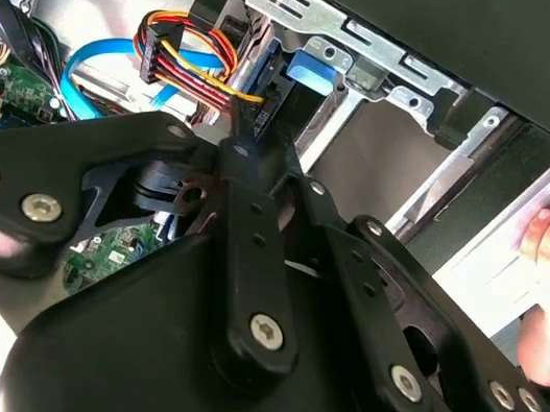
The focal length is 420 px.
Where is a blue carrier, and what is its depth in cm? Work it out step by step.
Position in the image: (308, 72)
Endpoints: (291, 61), (333, 84)
Span in the image = √((333 - 291)² + (84 - 61)²) = 48 px
True span ≈ 1.6 cm
Depth = focal length × true span / span in the image = 420 × 1.6 / 48 = 14.0 cm
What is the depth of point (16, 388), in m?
0.052
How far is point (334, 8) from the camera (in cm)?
12.4
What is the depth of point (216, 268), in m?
0.081
